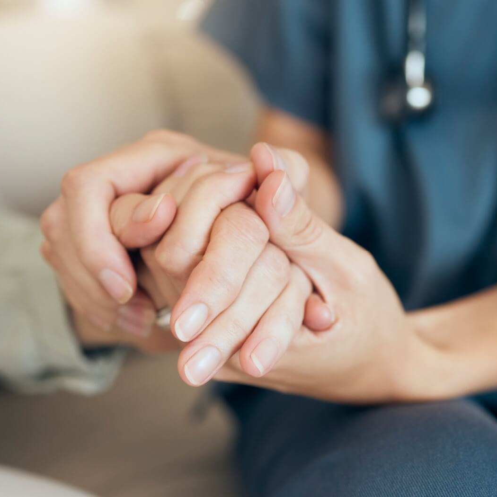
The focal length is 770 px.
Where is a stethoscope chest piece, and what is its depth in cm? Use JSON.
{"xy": [406, 100], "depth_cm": 51.0}
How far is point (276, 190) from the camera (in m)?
0.339
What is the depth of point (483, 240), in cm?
52.6
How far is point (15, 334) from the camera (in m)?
0.497
